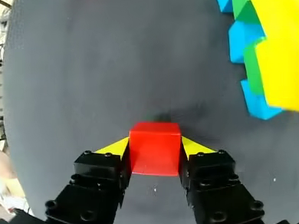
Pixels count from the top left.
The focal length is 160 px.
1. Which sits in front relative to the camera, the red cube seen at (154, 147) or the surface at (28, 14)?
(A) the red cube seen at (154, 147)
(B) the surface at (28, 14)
A
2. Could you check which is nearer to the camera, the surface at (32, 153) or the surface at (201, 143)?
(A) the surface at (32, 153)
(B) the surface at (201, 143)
B
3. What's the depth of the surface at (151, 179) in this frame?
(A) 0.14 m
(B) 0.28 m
A
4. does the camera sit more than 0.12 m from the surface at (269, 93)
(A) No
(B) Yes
A
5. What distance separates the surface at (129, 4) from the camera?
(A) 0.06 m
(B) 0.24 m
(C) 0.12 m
C
